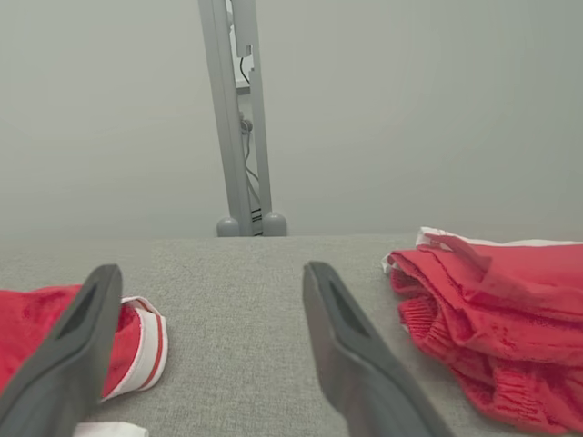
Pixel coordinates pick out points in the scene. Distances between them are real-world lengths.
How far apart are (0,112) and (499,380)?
29.00 inches

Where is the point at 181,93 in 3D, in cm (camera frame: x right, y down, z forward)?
(-16.3, -18.8, 64.9)

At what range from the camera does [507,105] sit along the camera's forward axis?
0.661m

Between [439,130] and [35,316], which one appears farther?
[439,130]

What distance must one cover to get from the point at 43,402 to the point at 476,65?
0.676m

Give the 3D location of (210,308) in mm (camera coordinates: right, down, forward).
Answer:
(-58, 65, 321)

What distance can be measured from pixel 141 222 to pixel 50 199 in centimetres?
16.4

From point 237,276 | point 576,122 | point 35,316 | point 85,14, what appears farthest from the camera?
point 576,122

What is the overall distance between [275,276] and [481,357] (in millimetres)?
162

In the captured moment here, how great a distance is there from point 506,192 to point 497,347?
21.80 inches

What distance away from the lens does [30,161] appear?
26.87 inches

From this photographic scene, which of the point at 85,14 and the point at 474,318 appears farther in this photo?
the point at 85,14

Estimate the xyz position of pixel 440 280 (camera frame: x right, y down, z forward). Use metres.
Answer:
(0.076, 0.032, 0.255)

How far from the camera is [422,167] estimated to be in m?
0.708

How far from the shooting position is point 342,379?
0.277ft

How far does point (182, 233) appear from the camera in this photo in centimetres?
75.4

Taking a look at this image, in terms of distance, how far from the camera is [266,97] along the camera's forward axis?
0.663 metres

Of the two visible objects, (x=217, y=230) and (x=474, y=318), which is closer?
(x=474, y=318)

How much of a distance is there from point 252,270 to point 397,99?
0.399 m

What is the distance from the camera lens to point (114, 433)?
0.215 metres

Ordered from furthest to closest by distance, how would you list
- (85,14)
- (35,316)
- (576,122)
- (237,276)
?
(576,122)
(85,14)
(237,276)
(35,316)

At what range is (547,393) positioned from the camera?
0.230 meters

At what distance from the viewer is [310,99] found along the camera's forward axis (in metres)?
0.663
